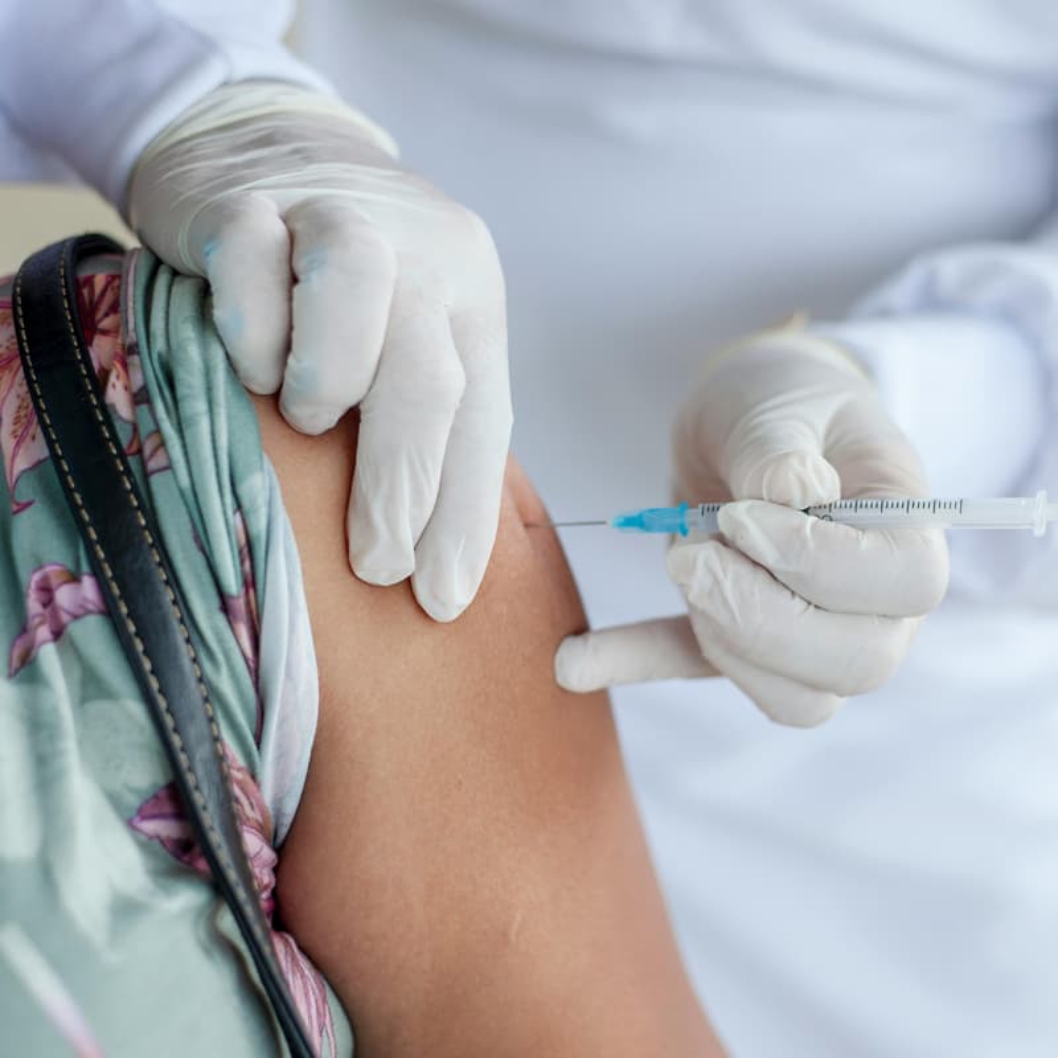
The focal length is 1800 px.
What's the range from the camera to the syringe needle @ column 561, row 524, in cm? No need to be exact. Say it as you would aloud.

forty-seven centimetres

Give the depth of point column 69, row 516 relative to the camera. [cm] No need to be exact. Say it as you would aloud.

thirty-eight centimetres

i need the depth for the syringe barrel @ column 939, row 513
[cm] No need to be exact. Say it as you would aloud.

forty-two centimetres

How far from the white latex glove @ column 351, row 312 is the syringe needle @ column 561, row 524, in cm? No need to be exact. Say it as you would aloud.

nine centimetres

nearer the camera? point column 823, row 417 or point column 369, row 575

point column 369, row 575

